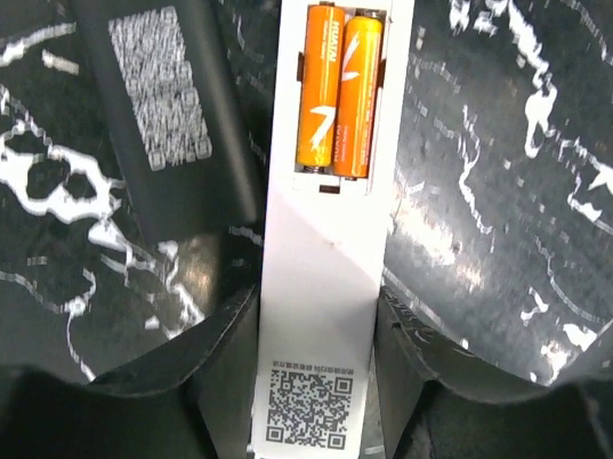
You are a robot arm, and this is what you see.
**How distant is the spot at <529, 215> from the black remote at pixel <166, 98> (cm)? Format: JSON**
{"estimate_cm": 12.4}

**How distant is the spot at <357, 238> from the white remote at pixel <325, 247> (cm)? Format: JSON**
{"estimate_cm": 1.0}

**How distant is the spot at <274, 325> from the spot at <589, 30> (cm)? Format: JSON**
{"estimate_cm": 14.0}

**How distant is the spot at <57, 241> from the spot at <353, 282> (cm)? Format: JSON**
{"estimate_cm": 9.7}

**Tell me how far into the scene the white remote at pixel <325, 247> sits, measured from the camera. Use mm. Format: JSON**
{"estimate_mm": 129}

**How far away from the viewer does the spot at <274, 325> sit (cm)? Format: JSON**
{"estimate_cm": 13.2}

